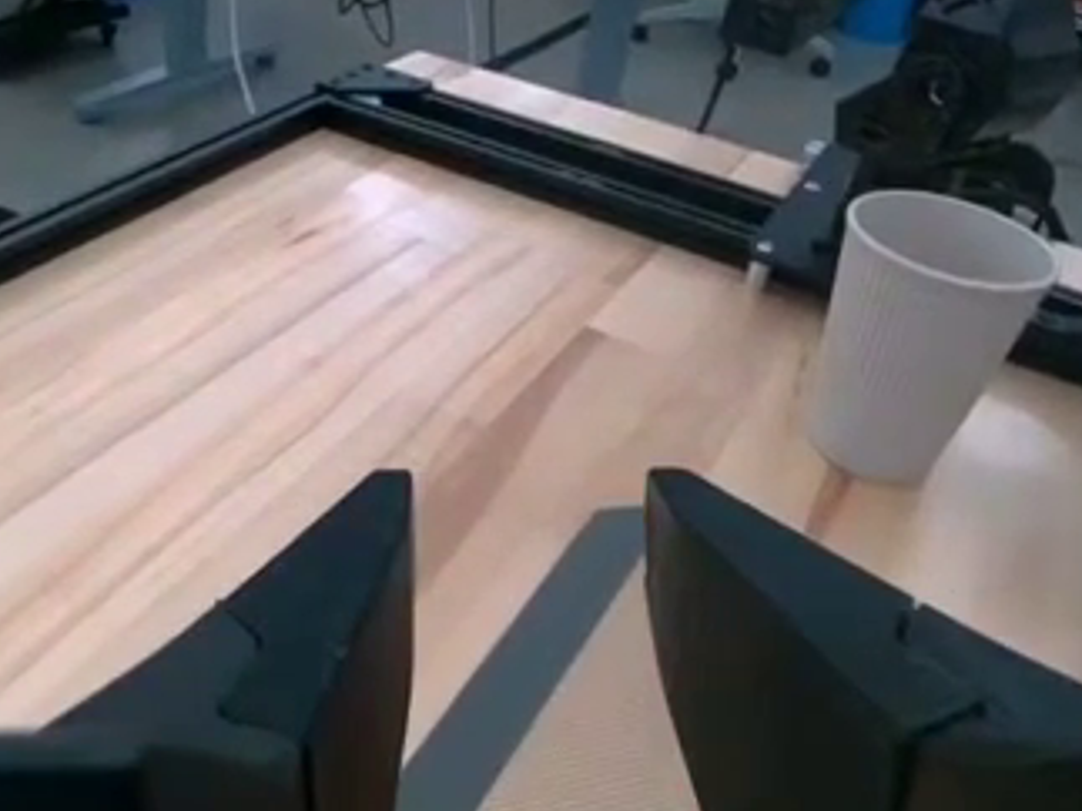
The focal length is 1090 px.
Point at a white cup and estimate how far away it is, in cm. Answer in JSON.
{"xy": [932, 330], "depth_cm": 42.8}
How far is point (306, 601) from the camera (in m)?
0.076
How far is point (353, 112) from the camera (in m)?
0.737
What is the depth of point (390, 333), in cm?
53.9
